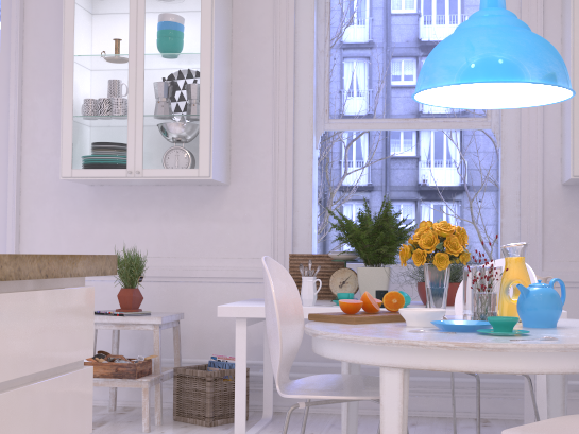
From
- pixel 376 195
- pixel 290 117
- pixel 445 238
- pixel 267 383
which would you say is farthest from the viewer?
pixel 376 195

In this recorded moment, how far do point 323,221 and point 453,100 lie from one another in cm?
339

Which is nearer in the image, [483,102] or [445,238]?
[445,238]

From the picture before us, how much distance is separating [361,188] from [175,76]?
3.81 metres

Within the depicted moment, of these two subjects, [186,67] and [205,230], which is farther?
[205,230]

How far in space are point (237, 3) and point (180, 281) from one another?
159 cm

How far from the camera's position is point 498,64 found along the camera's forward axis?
305 centimetres

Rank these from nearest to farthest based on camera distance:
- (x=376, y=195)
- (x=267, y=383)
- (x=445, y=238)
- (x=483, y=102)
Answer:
(x=445, y=238), (x=483, y=102), (x=267, y=383), (x=376, y=195)

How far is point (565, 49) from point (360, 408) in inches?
85.2

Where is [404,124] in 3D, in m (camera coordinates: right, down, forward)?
(0.64, -0.51, 5.23)

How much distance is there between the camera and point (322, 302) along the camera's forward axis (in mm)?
4517

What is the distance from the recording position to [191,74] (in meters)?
4.90

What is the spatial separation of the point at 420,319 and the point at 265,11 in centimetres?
285

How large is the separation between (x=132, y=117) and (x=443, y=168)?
406 centimetres

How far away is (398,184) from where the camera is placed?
332 inches

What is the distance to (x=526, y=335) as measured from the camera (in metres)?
2.57

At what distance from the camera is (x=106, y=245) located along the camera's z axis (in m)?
5.35

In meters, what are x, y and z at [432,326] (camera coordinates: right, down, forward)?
(0.44, 0.34, 2.88)

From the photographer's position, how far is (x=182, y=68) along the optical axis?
4909mm

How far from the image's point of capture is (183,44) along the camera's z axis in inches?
194

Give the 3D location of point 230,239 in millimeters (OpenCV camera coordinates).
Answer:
(-329, 124, 5234)

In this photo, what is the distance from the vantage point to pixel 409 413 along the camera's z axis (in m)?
4.96

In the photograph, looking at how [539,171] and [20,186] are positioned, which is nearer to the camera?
[539,171]
